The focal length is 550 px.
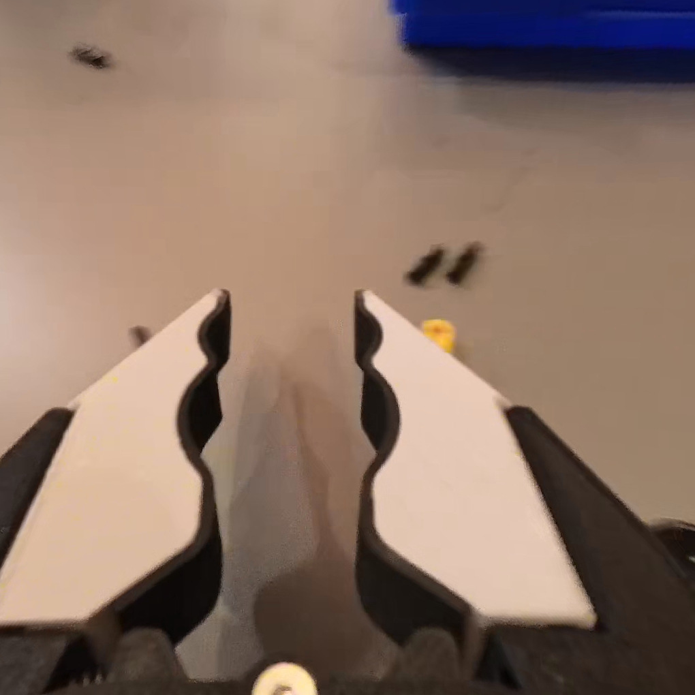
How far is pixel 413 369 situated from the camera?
0.106 meters

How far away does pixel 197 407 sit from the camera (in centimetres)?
9.7

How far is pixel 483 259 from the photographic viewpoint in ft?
0.631

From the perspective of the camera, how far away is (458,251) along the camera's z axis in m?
0.193

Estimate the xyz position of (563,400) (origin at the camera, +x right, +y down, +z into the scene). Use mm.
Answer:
(64, 16, 171)

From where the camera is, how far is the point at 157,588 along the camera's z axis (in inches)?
2.53

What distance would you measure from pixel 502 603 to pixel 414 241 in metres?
0.145

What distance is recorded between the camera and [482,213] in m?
0.201

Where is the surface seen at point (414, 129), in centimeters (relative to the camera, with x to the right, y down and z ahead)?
(2.5, -8.5, 21.7)

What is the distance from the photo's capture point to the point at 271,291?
183 mm

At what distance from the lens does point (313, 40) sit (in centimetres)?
23.8

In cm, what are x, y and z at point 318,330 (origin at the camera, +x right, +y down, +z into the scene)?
(-1.0, -0.5, 17.7)

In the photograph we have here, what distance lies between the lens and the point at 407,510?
0.077 metres
